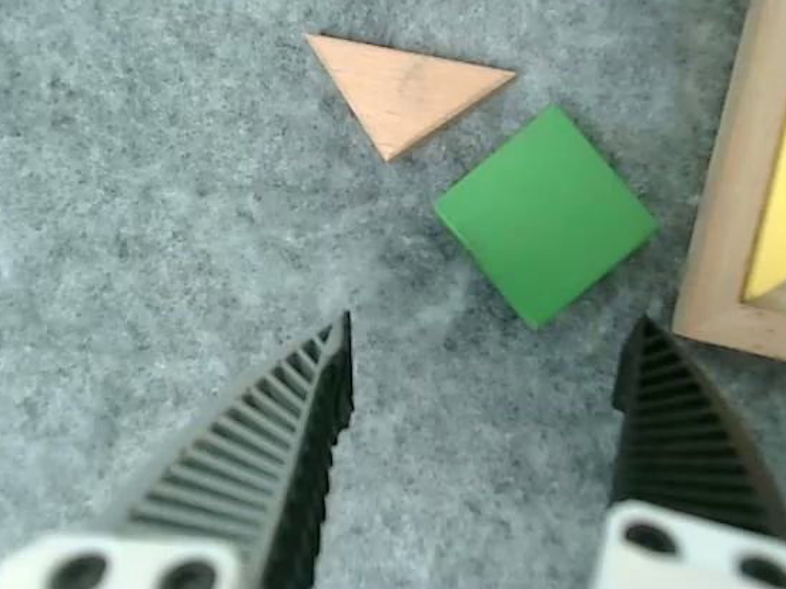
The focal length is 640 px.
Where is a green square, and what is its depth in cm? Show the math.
Pixel: (547, 214)
Opposite edges: (493, 154), (598, 280)
Apparent size = sqrt((598 - 493)**2 + (280 - 154)**2) = 164 px
True size ~ 3.6 cm
Depth = focal length * true size / apparent size = 640 * 3.6 / 164 = 14.0 cm
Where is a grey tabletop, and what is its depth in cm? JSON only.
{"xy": [139, 234], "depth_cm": 15.9}
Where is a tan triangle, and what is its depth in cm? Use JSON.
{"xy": [405, 90], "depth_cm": 14.6}
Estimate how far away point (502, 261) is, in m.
0.141
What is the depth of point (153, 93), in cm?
15.8
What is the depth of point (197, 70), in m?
0.157
